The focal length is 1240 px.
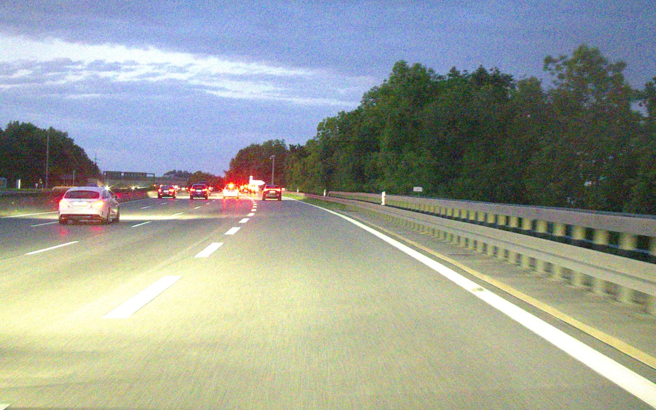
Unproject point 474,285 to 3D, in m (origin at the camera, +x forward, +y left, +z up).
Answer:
(18.96, -2.24, -1.23)

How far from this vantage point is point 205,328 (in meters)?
13.2

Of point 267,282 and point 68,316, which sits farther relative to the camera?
point 267,282

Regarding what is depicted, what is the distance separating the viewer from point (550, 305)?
1505 cm

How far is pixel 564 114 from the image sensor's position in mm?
74977

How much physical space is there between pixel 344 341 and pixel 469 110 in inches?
2481

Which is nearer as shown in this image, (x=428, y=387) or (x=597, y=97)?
(x=428, y=387)

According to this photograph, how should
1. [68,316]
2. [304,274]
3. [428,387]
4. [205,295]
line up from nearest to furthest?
[428,387] → [68,316] → [205,295] → [304,274]

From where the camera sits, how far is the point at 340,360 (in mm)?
10785

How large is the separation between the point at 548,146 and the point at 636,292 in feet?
198

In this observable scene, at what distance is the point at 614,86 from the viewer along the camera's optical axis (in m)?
74.6

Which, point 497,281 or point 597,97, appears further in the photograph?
point 597,97

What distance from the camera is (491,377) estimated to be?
32.6ft

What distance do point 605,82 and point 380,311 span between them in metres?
59.9

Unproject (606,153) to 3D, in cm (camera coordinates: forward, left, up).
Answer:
(6796, -1529, 279)

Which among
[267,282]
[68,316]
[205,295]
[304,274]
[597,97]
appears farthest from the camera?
[597,97]

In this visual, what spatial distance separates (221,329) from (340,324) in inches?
52.7

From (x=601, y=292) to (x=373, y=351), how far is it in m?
6.43

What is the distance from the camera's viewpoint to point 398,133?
3111 inches

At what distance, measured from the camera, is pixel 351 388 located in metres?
9.36

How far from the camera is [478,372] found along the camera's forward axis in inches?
403

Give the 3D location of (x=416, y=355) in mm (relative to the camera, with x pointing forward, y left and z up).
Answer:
(11327, -813, -1368)

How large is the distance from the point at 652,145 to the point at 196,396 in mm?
61517
